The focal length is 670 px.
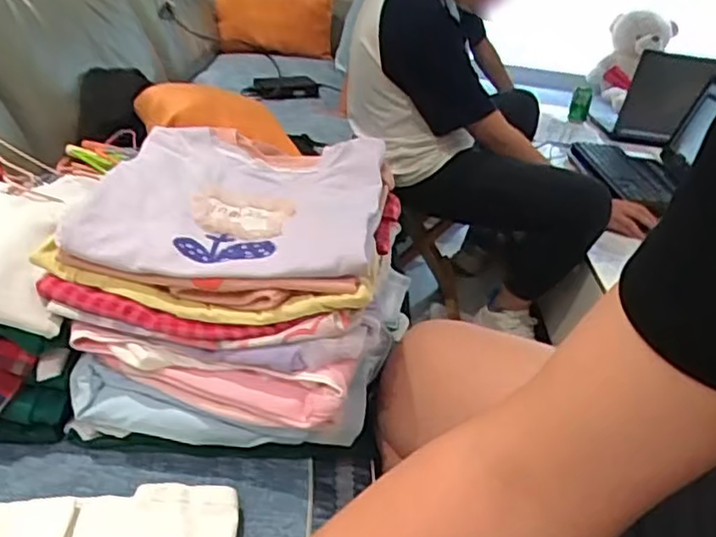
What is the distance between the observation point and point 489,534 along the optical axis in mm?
318

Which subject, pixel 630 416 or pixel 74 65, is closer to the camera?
pixel 630 416

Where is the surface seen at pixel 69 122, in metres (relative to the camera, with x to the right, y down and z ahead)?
(-0.494, -0.249, 1.137)

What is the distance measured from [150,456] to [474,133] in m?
0.956

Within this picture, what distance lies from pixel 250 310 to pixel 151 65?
1.030m

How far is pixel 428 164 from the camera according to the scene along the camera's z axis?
1.425 meters

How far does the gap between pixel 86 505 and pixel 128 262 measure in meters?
0.218

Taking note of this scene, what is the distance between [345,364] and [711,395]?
36.9cm

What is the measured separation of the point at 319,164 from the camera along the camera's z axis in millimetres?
823

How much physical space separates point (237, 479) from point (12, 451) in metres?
0.219

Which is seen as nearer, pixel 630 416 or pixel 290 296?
pixel 630 416

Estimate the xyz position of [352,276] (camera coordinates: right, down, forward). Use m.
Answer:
(-0.005, 0.007, 0.587)

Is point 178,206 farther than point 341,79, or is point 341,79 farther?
point 341,79

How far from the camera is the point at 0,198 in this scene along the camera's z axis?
2.300ft

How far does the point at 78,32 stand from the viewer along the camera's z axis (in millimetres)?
1208

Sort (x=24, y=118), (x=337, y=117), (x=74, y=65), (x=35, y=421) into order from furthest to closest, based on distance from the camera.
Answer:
(x=337, y=117) → (x=74, y=65) → (x=24, y=118) → (x=35, y=421)

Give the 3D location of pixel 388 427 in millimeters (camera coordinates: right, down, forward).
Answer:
(32, 164, 686)

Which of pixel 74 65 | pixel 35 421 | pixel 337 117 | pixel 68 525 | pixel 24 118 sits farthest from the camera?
pixel 337 117

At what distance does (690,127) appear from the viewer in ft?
5.477

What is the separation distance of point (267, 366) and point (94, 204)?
223 mm

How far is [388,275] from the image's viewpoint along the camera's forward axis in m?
0.864

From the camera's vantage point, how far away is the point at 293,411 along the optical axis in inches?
23.68

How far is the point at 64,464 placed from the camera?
633mm
